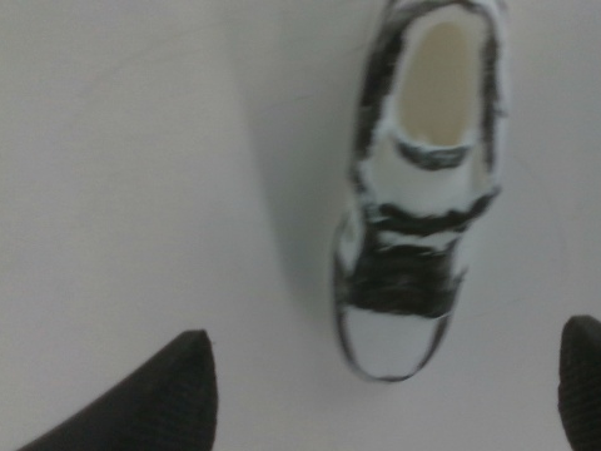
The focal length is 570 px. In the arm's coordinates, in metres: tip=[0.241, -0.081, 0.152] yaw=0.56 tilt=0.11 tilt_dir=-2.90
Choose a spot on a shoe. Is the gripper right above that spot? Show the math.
Shoe: pixel (418, 264)
Where the gripper would land: (408, 238)
Error right in the picture ≈ 0.003 m
Error up in the picture ≈ -0.012 m
Picture right, in the arm's axes = (cos(yaw), sin(yaw)) = (cos(0.56), sin(0.56)) = (0.847, 0.531)
Picture up, in the arm's axes = (-sin(yaw), cos(yaw)) = (-0.531, 0.847)
Move = error right × picture right + error up × picture up = 0.003 × (0.847, 0.531) + (-0.012) × (-0.531, 0.847) = (0.009, -0.009) m
Goal = tip + move = (0.241, -0.081) + (0.009, -0.009) = (0.250, -0.090) m
Distance to move = √(0.009² + (-0.009)²) = 0.013 m
Lined up (within 0.02 m)? 0.013 < 0.02, so yes
